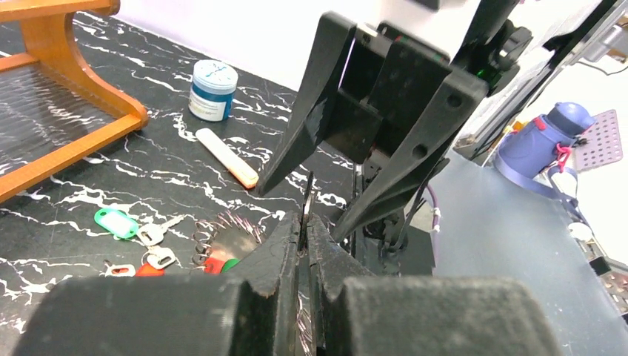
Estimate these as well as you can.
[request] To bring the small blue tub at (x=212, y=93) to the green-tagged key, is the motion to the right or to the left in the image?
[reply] left
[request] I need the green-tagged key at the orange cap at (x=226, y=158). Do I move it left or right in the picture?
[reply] right
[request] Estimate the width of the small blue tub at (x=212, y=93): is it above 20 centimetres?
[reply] no
